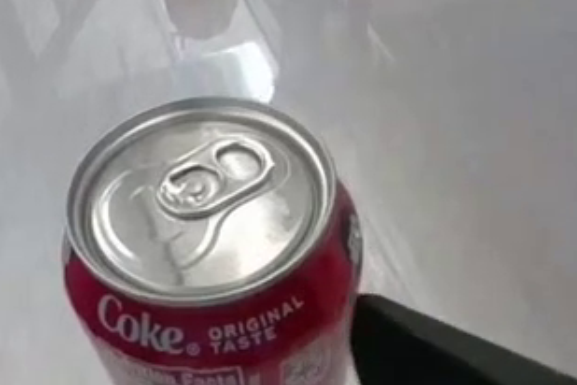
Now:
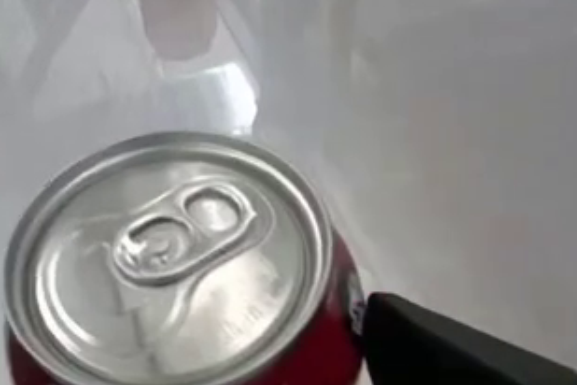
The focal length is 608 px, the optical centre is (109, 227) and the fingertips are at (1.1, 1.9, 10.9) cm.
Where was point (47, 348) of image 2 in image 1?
[102, 265]
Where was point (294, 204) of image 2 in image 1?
[306, 158]
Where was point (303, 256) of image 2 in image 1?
[311, 198]
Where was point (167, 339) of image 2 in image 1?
[200, 259]
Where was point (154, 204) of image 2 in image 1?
[190, 155]
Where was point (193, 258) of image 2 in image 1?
[221, 198]
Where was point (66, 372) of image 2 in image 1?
[120, 283]
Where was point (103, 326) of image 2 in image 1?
[147, 249]
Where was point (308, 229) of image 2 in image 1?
[317, 178]
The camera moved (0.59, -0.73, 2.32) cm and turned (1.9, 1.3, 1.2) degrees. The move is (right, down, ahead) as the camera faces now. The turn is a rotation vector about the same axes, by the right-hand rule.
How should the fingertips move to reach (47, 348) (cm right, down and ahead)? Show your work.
Match in image 1: (102, 265)
Lens distortion: small
Without the rotation = (102, 265) rotated by (-1.9, -1.3, -1.2) degrees = (89, 286)
Parallax in y = 286 - 348 = -62 px
Pixels from centre = 286 - 227 = 59 px
Depth = (focal length · move down - pixels from centre · move ahead) / parallax = (608 · (-0.73) - 59 · 2.32) / (-62) = (-443.84 - 136.88) / (-62) = -580.72 / (-62) = 9.4 cm
Right of the camera = (x - centre x) · depth / focal length = (47 - 109) · 9.4 / 608 = -1.0 cm
Down from the camera = (y - centre y) · depth / focal length = (348 - 227) · 9.4 / 608 = 1.9 cm
From the fingertips = (right, down, depth) - fingertips = (-1.0, 1.9, 9.4) - (1.1, 1.9, 10.9) = (-2.1, 0.0, -1.5) cm
Between the fingers? maybe
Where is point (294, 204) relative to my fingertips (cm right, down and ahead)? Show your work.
Match in image 1: (306, 158)
Lens distortion: small
Without the rotation = (306, 158) rotated by (-1.9, -1.3, -1.2) degrees = (289, 175)
Parallax in y = 175 - 204 = -29 px
Pixels from centre = 175 - 227 = -52 px
Depth = (focal length · move down - pixels from centre · move ahead) / parallax = (608 · (-0.73) - (-52) · 2.32) / (-29) = (-443.84 - (-120.64)) / (-29) = -323.2 / (-29) = 11.1 cm
Right of the camera = (x - centre x) · depth / focal length = (294 - 109) · 11.1 / 608 = 3.4 cm
Down from the camera = (y - centre y) · depth / focal length = (204 - 227) · 11.1 / 608 = -0.4 cm
From the fingertips = (right, down, depth) - fingertips = (3.4, -0.4, 11.1) - (1.1, 1.9, 10.9) = (2.3, -2.3, 0.2) cm
Between the fingers? no
